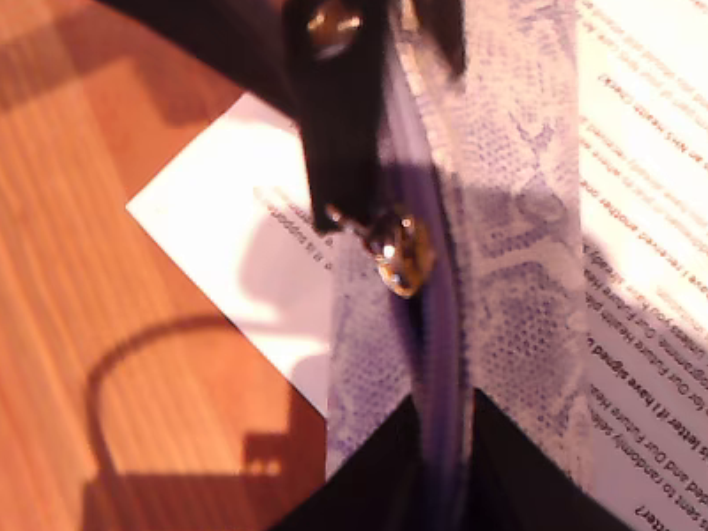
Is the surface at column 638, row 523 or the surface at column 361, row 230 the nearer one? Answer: surface at column 361, row 230
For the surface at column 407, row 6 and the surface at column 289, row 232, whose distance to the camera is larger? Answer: surface at column 289, row 232
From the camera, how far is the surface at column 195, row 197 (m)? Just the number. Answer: 0.223
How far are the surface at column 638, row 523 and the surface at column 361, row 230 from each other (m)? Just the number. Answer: 0.122
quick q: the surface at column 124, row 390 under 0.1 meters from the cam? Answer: No.
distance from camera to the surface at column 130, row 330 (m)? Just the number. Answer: 0.220
